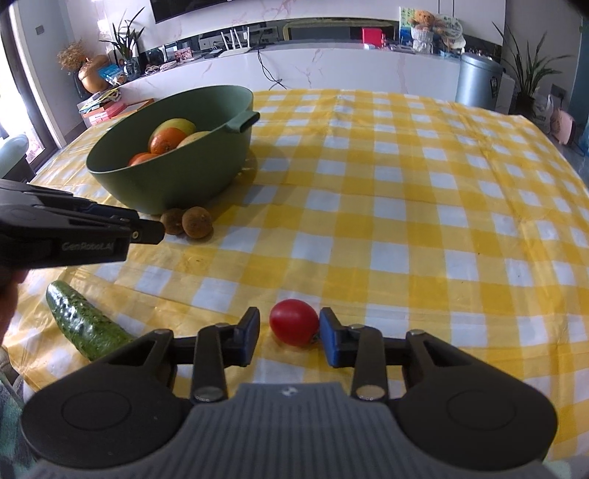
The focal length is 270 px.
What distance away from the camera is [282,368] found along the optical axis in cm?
16.0

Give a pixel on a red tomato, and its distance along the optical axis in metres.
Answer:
(293, 321), 0.141 metres

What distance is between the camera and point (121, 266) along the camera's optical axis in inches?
9.03

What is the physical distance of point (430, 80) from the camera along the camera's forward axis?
1242 mm

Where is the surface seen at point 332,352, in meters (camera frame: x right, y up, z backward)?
(0.016, -0.038, -0.096)

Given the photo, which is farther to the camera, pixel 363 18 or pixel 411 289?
pixel 363 18

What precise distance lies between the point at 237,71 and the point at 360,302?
1.75 metres

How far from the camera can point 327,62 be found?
1.33 m

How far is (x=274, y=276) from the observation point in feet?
0.68

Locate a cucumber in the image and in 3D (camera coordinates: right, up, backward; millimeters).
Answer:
(86,325), at (-144, -55, -150)

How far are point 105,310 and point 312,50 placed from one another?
163.7cm

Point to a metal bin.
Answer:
(477,81)

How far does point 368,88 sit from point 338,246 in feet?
5.15

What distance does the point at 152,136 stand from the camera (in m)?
0.29

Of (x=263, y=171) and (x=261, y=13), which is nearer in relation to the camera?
(x=263, y=171)

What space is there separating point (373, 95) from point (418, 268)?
0.38 m

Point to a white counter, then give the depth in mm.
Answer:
(331, 70), 1362 mm

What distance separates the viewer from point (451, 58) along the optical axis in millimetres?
1135

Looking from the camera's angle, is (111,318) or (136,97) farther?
(136,97)

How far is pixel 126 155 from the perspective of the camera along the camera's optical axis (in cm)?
29.3

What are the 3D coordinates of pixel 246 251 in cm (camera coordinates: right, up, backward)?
(-3.5, -0.2, -22.5)
